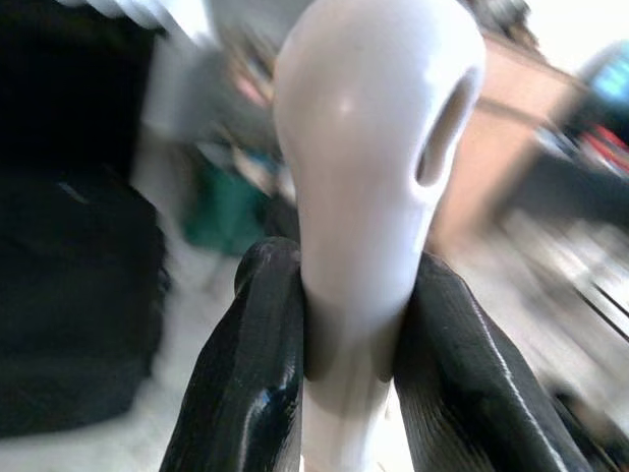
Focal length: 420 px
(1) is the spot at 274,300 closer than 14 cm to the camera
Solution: yes
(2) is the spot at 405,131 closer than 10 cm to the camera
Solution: yes
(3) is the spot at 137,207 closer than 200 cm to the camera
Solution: yes
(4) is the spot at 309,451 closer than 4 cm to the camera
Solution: no
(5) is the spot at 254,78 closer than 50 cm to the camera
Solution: no
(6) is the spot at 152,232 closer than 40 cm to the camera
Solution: no
